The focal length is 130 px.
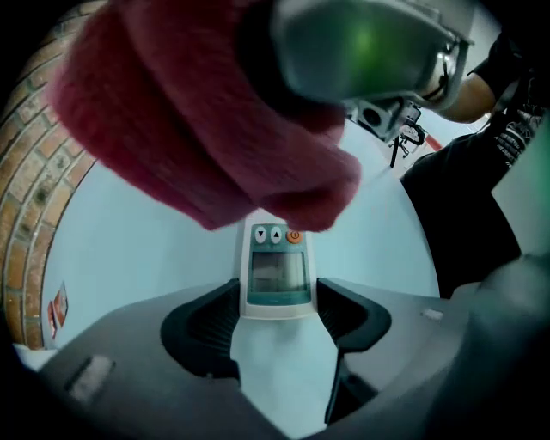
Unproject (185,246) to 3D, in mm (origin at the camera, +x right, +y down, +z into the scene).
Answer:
(-87, 27, 105)

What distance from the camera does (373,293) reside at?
100 millimetres

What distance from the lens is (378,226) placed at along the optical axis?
0.456 feet

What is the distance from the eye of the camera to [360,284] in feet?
0.344

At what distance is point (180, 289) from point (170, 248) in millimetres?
40

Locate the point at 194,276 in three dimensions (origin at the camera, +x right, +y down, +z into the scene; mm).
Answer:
(-71, 51, 94)

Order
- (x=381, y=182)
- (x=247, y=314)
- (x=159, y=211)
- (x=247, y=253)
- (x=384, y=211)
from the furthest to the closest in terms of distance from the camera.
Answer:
(x=381, y=182)
(x=384, y=211)
(x=159, y=211)
(x=247, y=253)
(x=247, y=314)

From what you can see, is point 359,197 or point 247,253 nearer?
point 247,253

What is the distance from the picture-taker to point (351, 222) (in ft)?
0.450

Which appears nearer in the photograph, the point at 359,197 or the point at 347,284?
the point at 347,284

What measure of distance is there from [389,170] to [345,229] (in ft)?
0.676

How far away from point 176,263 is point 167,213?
0.195 feet

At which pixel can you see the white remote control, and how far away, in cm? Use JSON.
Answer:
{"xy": [278, 273], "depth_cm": 9.1}

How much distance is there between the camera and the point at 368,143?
0.251 meters

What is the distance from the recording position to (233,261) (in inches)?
4.13

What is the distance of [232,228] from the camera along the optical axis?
4.68 inches

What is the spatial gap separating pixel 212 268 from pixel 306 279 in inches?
3.04

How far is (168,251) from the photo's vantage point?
0.330ft
